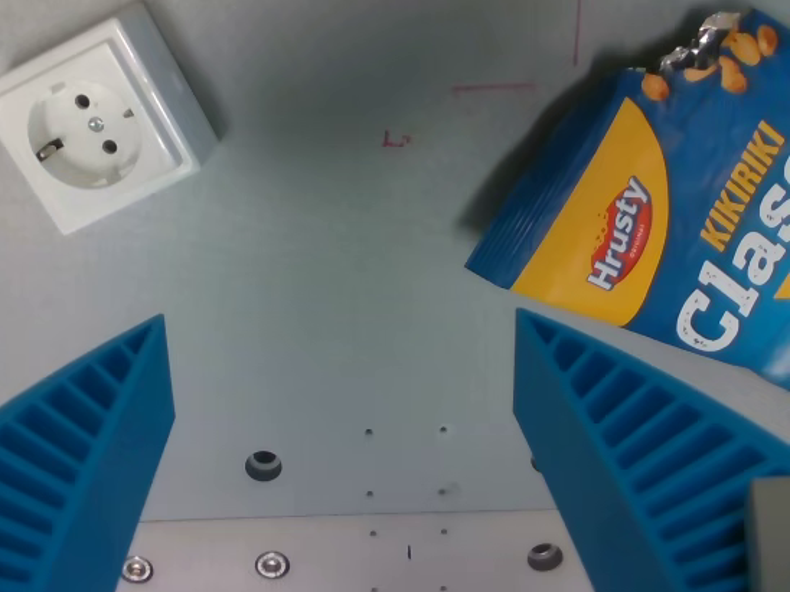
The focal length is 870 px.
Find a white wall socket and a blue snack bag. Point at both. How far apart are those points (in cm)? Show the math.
White wall socket: pixel (100, 121), depth ≈ 32.7 cm
Blue snack bag: pixel (643, 225), depth ≈ 34.9 cm
Difference in the image plane ≈ 21.4 cm
Depth difference = 34.9 - 32.7 = 2.2 cm
Total distance = √(difference in the image plane² + depth difference²) = √(21.4² + 2.2²) = 21.5 cm
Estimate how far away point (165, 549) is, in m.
0.45
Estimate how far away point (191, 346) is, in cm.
40.4
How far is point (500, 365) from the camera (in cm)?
40.8
